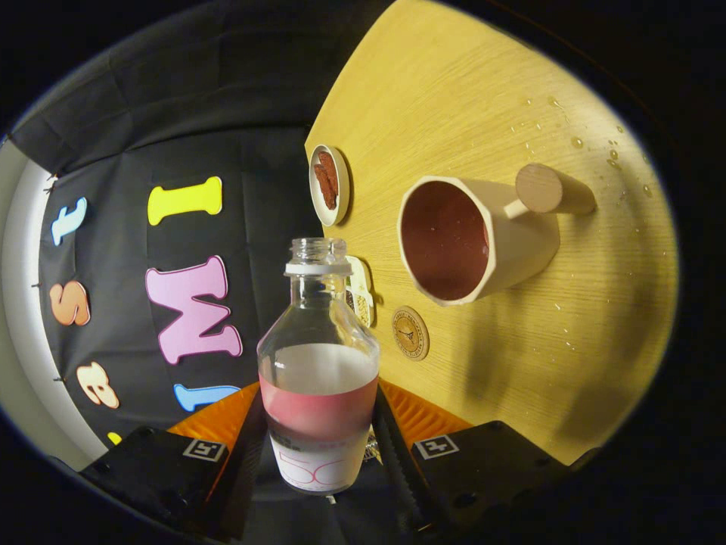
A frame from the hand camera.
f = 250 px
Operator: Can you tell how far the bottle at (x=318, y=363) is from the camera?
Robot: 3.8 inches.
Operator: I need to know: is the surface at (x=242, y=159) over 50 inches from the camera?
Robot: No.
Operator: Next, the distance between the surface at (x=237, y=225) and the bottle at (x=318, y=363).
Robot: 30.0 inches.
